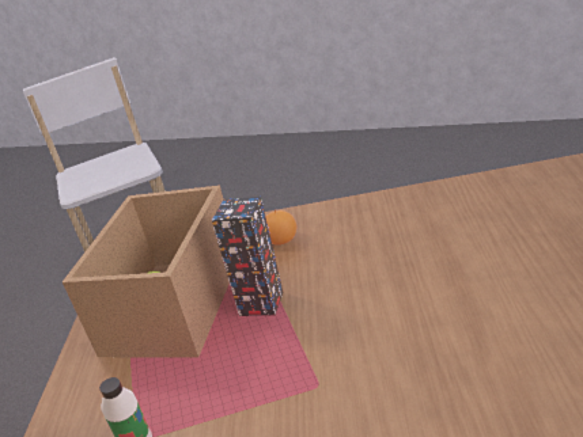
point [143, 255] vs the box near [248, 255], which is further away Point [143, 255].
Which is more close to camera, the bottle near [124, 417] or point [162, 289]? The bottle near [124, 417].
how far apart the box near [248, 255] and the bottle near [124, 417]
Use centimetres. 33.7 centimeters.
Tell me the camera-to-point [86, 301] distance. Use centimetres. 96.6 centimeters.
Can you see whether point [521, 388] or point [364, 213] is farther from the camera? Point [364, 213].
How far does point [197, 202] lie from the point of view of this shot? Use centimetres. 117.5 centimeters.
